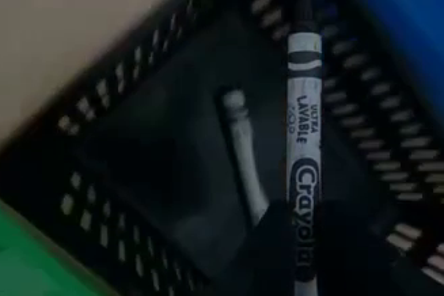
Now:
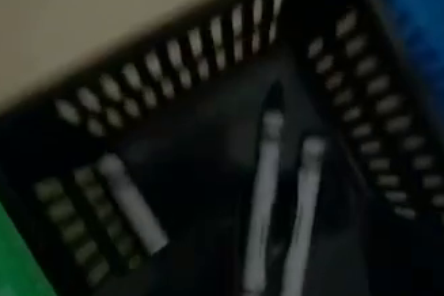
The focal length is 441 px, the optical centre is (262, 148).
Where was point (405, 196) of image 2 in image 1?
[361, 119]
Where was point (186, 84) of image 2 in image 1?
[150, 64]
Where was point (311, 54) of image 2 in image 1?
[255, 10]
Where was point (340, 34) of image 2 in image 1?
out of view
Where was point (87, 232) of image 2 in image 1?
[108, 233]
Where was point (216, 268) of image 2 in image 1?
on the gripper
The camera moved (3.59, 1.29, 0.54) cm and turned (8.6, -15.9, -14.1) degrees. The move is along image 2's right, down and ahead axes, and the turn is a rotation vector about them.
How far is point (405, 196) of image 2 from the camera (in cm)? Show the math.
Same point in image 1: (361, 119)
Lens distortion: small
Corrected for the turn = (361, 119) rotated by (-8.6, 15.9, 14.1) degrees = (498, 230)
Parallax in x = 498 - 405 = 93 px
Pixels from centre = 498 - 262 = 236 px
Depth = (focal length × move right - pixels from centre × move ahead) / parallax = (441 × 3.59 - 236 × 0.54) / 93 = (1583.19 - 127.44) / 93 = 1455.75 / 93 = 15.7 cm
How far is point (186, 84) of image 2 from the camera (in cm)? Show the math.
Same point in image 1: (150, 64)
Lens distortion: small
Corrected for the turn = (150, 64) rotated by (-8.6, 15.9, 14.1) degrees = (289, 123)
Parallax in x = 289 - 186 = 103 px
Pixels from centre = 289 - 262 = 27 px
Depth = (focal length × move right - pixels from centre × move ahead) / parallax = (441 × 3.59 - 27 × 0.54) / 103 = (1583.19 - 14.58) / 103 = 1568.61 / 103 = 15.2 cm
